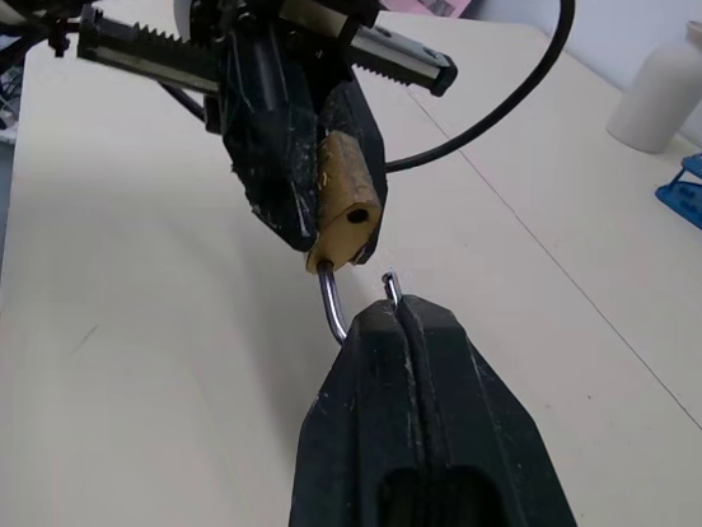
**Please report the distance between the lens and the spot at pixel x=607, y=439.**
28.2 centimeters

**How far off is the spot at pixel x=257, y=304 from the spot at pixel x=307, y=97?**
19.4 centimeters

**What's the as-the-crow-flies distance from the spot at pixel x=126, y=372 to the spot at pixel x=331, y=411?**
22.6 centimeters

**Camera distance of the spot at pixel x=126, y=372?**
25.9 centimeters

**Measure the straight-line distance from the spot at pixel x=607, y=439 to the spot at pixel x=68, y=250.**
34.0 centimeters

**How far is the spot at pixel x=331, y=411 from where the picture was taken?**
6.8 centimeters

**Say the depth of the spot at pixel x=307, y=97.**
12.5 centimeters

